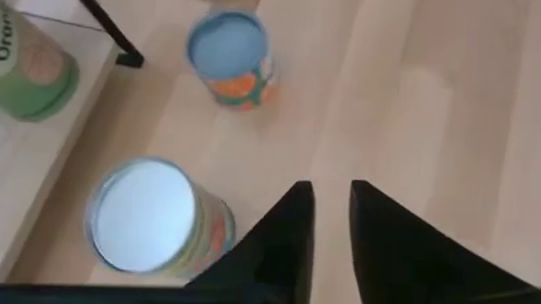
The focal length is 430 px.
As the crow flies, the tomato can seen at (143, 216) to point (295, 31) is twenty-two centimetres.
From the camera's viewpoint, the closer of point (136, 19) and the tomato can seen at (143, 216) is the tomato can seen at (143, 216).
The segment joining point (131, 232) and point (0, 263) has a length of thirteen centimetres.
